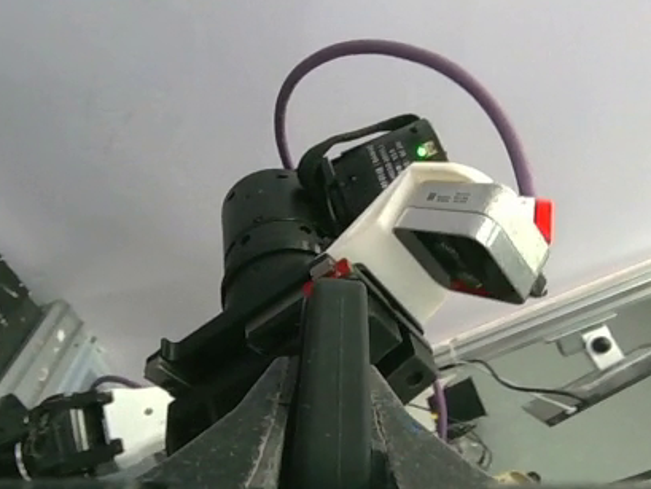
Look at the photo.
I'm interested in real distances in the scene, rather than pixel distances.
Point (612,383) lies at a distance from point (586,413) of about 271.4 centimeters.
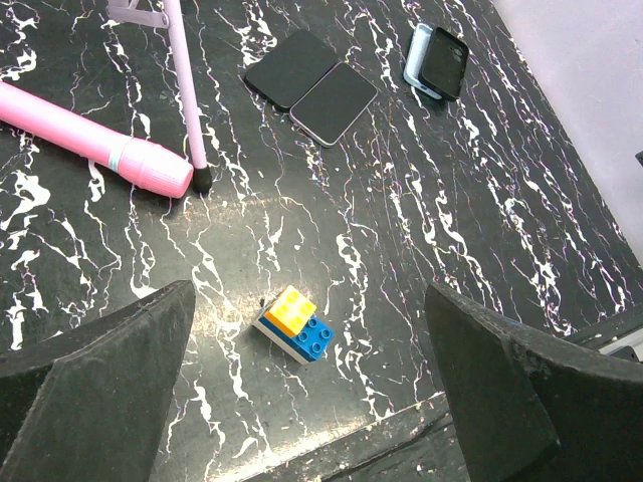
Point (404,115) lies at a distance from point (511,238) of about 24.2 centimeters.
